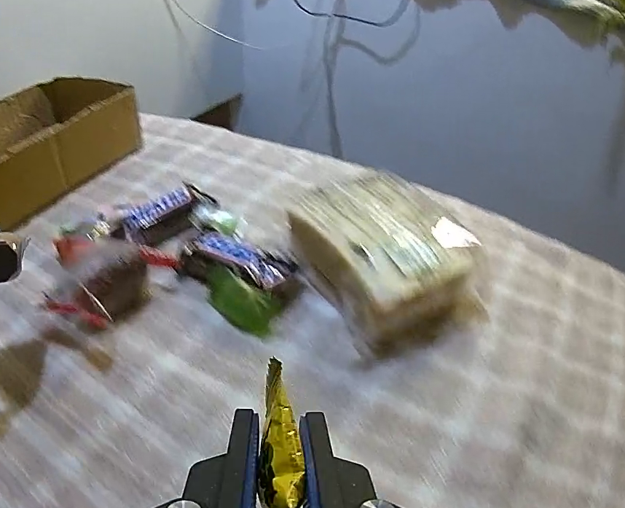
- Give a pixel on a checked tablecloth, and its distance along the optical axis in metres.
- (561,398), 0.215 m
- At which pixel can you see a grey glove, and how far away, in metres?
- There isn't a grey glove in this view.
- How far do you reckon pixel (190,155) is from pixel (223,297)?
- 0.194 m
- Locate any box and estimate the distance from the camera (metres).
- (6,157), 0.273 m
